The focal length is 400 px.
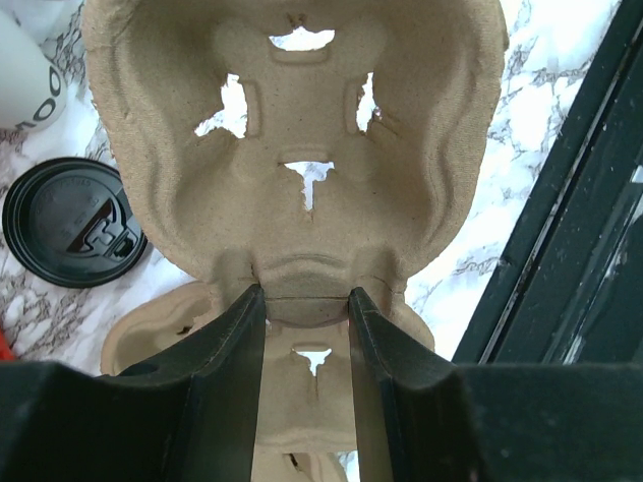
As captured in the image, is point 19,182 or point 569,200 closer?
point 19,182

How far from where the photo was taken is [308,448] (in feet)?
0.643

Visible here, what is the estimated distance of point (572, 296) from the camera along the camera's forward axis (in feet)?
1.160

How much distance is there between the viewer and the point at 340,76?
0.137 meters

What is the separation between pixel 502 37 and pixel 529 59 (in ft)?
0.980

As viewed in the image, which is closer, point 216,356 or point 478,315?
point 216,356

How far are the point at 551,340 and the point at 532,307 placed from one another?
3.5 cm

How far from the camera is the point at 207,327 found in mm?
103

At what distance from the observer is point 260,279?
0.457ft

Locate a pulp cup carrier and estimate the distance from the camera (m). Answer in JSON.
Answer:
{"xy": [293, 131], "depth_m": 0.149}

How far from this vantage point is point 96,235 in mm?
292

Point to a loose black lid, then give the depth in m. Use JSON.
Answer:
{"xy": [73, 223], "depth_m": 0.289}

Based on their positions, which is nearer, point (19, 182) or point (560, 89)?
point (19, 182)

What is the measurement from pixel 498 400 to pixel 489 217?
0.337 meters

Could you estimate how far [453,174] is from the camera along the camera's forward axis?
4.47 inches

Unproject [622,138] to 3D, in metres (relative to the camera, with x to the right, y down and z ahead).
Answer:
(0.271, -0.092, 0.353)

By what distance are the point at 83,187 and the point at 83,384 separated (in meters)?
0.294

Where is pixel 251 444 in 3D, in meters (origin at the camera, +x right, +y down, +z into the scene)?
(-0.020, 0.058, 0.112)

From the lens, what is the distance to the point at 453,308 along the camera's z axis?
0.341 m
